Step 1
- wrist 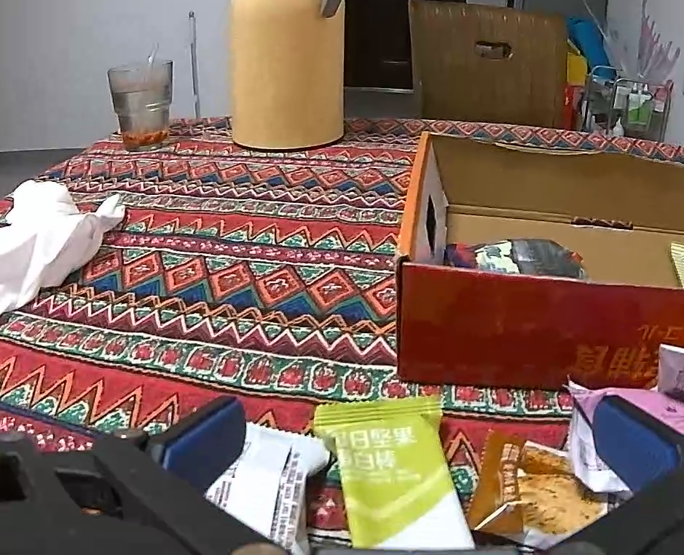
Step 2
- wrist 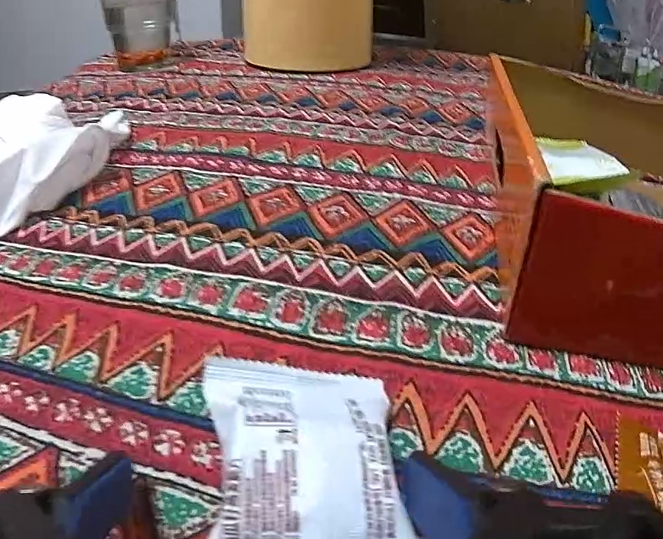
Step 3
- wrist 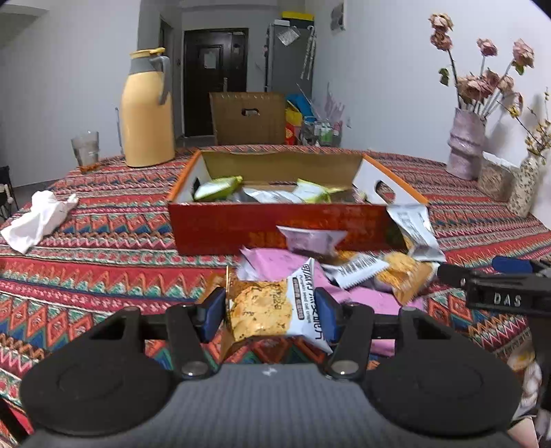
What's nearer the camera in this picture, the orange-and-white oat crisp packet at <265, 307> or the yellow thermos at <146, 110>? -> The orange-and-white oat crisp packet.
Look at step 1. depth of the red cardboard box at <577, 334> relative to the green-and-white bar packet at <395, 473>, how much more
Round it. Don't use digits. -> Four centimetres.
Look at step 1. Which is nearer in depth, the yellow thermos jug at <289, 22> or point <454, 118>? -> The yellow thermos jug at <289, 22>.
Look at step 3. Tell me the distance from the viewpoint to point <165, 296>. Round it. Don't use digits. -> Twenty-three centimetres.
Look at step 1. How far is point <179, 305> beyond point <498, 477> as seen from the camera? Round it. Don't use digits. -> Fourteen centimetres.
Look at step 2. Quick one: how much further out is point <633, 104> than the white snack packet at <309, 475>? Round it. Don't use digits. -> Twenty centimetres.
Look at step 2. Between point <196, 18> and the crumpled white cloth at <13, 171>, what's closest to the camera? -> The crumpled white cloth at <13, 171>.
